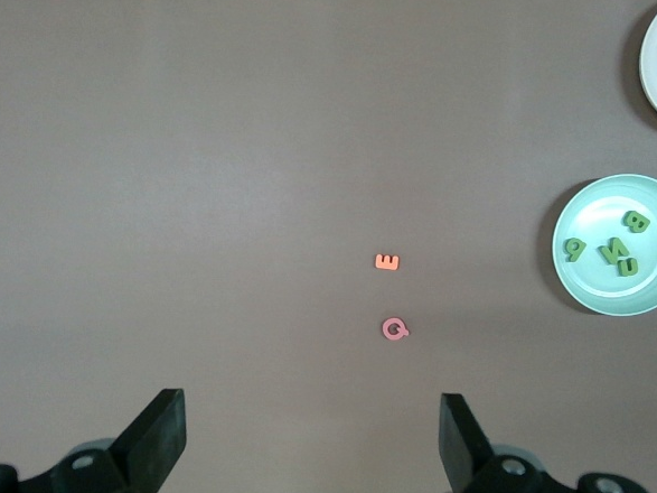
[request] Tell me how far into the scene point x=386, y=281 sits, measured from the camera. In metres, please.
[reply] 0.636 m, roughly.
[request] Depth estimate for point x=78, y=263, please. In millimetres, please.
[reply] Around 661 mm.
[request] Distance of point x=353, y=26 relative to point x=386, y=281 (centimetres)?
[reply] ~36.9 cm
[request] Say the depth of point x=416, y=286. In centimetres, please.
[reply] Its depth is about 63.4 cm.
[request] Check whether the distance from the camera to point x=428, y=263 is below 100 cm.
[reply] Yep.
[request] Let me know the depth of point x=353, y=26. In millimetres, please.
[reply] Looks like 617 mm.
